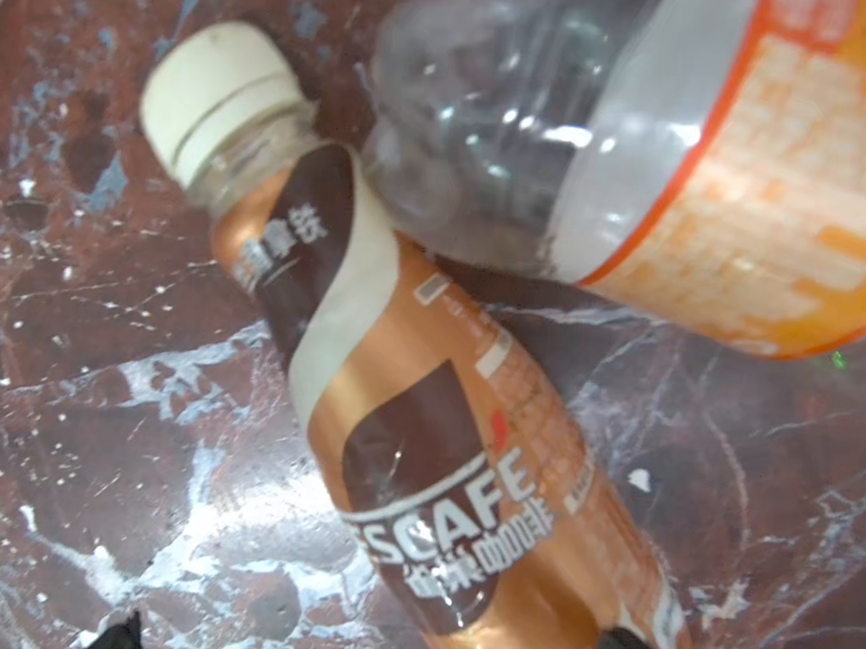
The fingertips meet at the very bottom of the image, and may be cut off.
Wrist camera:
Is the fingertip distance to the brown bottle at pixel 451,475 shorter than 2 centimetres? Nope
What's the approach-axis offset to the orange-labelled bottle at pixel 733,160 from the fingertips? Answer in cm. 1.0 centimetres
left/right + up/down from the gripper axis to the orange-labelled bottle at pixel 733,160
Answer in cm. Right: 5.1 centimetres, up: 8.2 centimetres
